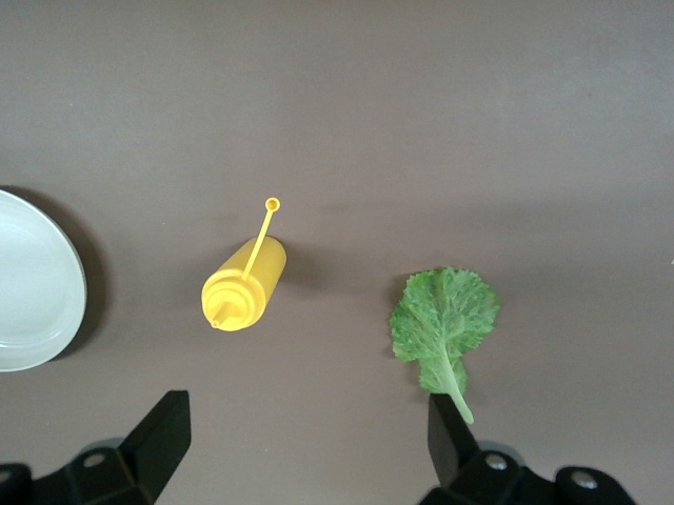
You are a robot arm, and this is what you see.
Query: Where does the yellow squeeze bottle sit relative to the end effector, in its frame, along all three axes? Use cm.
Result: In the tool frame, the yellow squeeze bottle is offset from the fingertips by 6.0 cm to the left, 1.9 cm up and 12.8 cm forward.
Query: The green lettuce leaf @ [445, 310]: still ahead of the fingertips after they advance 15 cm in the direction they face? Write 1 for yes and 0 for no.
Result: 1
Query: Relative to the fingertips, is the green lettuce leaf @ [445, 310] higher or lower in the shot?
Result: The green lettuce leaf @ [445, 310] is higher in the shot.
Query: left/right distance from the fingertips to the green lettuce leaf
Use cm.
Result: Lining my fingers up with the green lettuce leaf takes a sideways move of 12.7 cm to the right.
